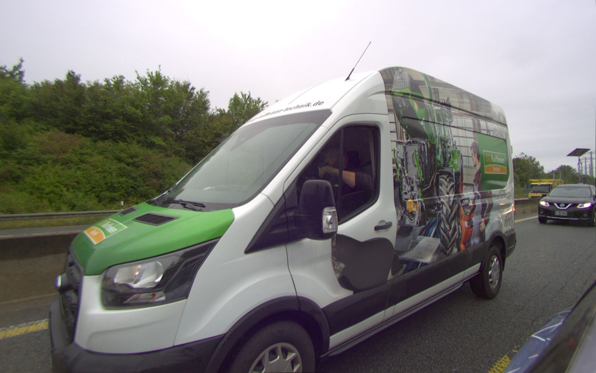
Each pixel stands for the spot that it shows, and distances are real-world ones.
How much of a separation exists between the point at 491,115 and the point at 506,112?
81 cm

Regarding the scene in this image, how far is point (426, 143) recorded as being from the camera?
3.03 m

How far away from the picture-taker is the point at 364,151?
10.1 feet

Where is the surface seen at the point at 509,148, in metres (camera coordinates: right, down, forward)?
(3.28, -0.50, 4.69)

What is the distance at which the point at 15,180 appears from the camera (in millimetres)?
22144

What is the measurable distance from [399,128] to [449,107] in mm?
1067

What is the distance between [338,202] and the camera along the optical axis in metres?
2.58

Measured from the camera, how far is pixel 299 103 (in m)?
2.89

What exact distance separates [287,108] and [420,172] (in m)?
1.40

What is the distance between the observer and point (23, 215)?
17628 millimetres

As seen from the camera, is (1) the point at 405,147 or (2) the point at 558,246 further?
(2) the point at 558,246

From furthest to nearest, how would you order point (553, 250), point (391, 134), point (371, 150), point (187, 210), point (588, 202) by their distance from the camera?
1. point (588, 202)
2. point (553, 250)
3. point (371, 150)
4. point (391, 134)
5. point (187, 210)

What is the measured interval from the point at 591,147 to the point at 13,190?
60.8m

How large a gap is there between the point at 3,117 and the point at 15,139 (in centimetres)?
394

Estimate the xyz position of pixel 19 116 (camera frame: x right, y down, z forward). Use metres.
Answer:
(-25.03, -5.81, 28.12)

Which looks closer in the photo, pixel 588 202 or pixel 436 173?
pixel 436 173

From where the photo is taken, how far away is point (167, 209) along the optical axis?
2445 millimetres

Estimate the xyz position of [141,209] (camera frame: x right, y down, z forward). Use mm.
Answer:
(-1248, 210, 2525)

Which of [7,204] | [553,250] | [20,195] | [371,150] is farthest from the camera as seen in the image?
[20,195]

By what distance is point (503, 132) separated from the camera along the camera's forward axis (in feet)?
14.8

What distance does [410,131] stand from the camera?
9.42ft

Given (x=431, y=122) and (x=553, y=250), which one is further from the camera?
(x=553, y=250)

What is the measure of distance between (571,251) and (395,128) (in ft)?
24.1
